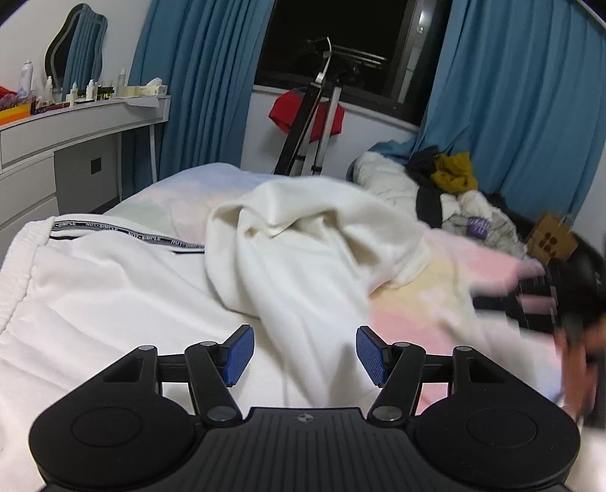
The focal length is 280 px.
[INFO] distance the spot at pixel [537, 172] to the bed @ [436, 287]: 1672 millimeters
